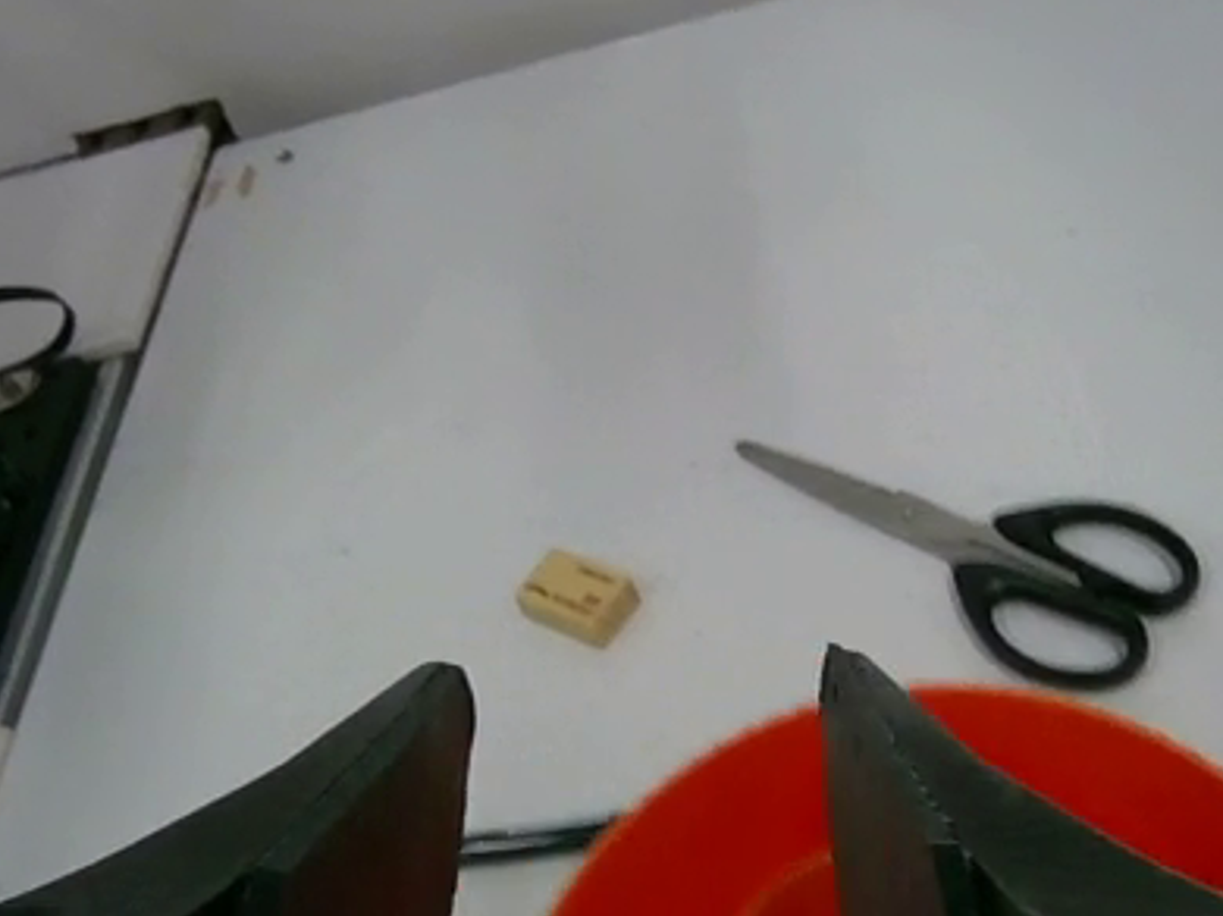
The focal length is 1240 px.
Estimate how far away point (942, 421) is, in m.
0.41
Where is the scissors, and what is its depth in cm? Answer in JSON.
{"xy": [1008, 559], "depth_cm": 36.5}
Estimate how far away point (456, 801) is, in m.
0.14
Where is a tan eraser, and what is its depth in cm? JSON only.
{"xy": [575, 594], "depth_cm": 38.7}
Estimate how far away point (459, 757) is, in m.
0.14
